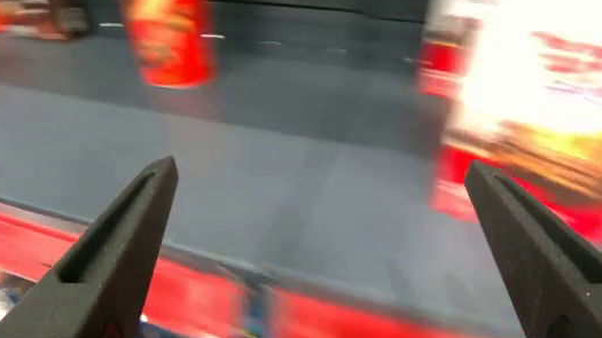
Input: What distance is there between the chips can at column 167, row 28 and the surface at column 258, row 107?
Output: ~4.4 in
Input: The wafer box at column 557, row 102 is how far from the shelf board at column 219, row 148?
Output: ~8.2 in
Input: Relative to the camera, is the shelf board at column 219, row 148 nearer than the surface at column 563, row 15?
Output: No
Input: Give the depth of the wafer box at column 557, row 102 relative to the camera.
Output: ~7.7 in
